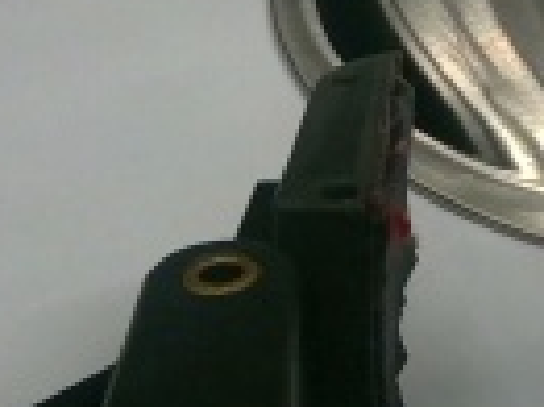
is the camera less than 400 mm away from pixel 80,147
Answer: Yes
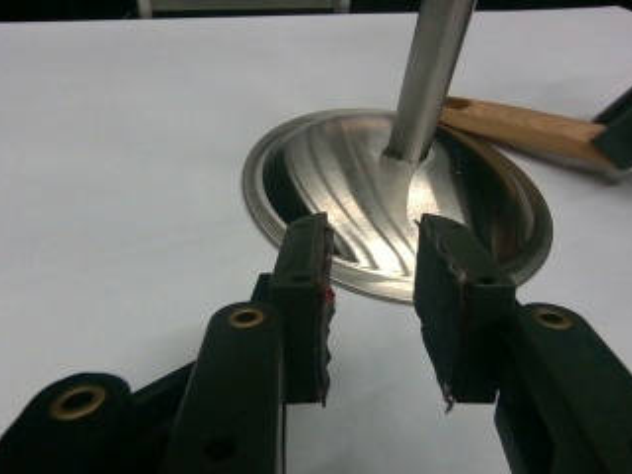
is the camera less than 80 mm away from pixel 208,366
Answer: Yes
